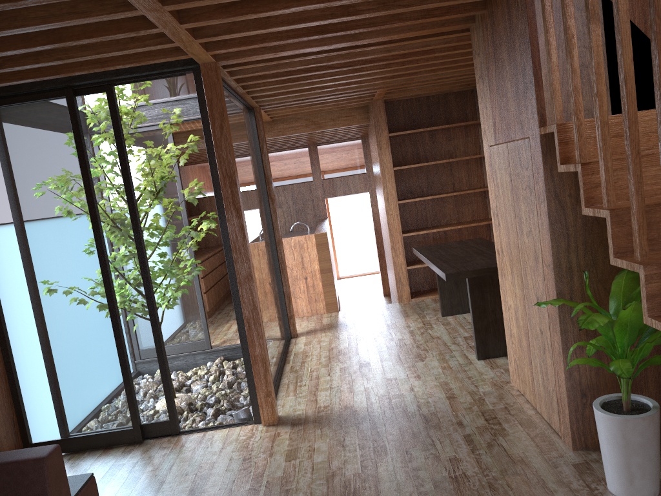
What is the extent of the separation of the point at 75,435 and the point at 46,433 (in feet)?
0.63

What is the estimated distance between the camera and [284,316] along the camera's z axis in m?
5.70

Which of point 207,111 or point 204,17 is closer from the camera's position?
point 204,17

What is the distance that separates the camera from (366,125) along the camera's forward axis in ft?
23.1

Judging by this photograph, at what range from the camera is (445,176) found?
6.81 metres

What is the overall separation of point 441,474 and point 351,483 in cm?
45

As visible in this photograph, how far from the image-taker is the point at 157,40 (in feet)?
9.50

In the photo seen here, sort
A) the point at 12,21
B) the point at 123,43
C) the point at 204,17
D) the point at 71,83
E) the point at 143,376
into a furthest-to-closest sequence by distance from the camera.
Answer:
1. the point at 143,376
2. the point at 71,83
3. the point at 123,43
4. the point at 204,17
5. the point at 12,21

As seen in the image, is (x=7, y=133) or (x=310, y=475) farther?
(x=7, y=133)

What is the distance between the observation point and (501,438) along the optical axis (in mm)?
3073

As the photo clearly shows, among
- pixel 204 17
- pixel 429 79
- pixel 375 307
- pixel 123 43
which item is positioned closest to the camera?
pixel 204 17

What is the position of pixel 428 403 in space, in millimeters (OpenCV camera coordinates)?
(567, 978, 3668)

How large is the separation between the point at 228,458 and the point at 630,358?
2218 millimetres

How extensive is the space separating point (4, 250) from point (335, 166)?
19.3ft

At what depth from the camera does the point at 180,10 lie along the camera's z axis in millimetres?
2610

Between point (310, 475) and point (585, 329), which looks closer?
point (585, 329)

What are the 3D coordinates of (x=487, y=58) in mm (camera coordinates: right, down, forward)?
(845, -1102, 3271)

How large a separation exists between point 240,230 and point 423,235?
12.2 feet

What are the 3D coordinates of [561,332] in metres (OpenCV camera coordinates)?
(1.08, 0.39, 2.77)

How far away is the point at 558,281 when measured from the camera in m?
2.74

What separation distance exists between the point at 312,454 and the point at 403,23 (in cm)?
246

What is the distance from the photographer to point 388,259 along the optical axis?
23.4ft

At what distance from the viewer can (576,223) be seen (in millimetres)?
2712
